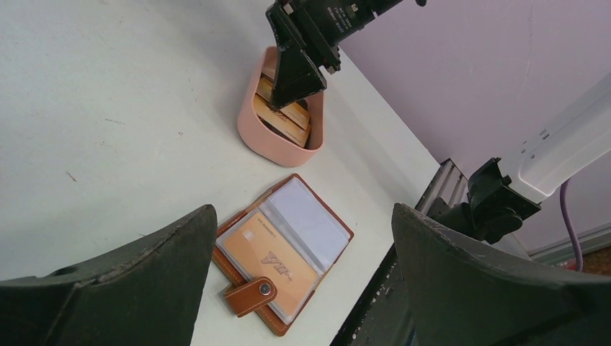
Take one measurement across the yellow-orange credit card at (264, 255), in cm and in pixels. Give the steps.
Physical size ≈ 8.7 cm
Opposite edges: (239, 227), (304, 298)
Apparent size = √((304 − 239)² + (298 − 227)²) = 96 px
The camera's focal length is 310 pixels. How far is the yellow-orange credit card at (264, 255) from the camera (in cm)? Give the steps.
Distance from the camera = focal length × physical size ÷ apparent size = 310 × 8.7 ÷ 96 = 28.1 cm
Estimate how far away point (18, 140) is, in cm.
22.0
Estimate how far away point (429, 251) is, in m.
0.104
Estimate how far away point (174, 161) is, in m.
0.288
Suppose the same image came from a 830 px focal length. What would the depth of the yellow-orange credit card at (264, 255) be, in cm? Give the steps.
Distance from the camera = focal length × physical size ÷ apparent size = 830 × 8.7 ÷ 96 = 75.2 cm
